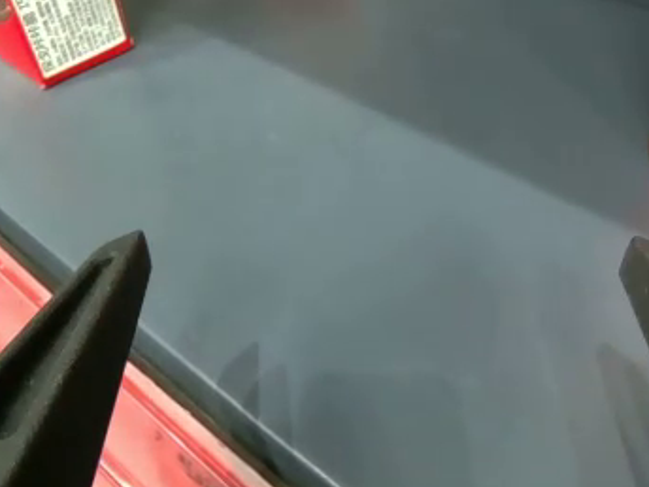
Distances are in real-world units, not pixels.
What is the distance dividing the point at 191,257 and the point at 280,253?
0.104ft

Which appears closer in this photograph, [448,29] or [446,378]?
[446,378]

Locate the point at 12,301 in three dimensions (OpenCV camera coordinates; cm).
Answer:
(-11.8, 2.2, 23.6)

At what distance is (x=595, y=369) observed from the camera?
18.3 cm

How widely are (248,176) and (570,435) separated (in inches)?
5.89

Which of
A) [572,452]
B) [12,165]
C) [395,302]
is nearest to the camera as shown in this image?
[572,452]

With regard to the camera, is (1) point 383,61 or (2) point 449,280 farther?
(1) point 383,61

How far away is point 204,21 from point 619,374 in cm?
25.7

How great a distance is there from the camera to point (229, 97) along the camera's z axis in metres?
0.280

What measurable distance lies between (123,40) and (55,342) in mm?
242

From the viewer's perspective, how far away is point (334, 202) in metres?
0.235

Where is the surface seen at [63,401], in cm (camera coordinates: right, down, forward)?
(-3.5, 2.1, 8.3)

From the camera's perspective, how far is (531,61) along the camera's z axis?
0.938ft

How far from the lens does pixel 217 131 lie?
26.6 cm

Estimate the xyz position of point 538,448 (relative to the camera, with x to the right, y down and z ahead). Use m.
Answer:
(0.060, 0.057, 0.168)

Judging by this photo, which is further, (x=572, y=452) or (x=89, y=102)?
(x=89, y=102)

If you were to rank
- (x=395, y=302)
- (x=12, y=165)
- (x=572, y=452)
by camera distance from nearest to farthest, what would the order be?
1. (x=572, y=452)
2. (x=395, y=302)
3. (x=12, y=165)

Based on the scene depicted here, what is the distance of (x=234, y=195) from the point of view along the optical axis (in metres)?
0.241

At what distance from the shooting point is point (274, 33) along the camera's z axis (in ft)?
1.027

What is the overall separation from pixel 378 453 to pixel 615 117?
0.177m

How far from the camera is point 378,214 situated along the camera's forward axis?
9.06 inches

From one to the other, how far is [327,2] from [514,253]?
18.6 cm

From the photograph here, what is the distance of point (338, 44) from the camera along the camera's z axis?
0.304 metres
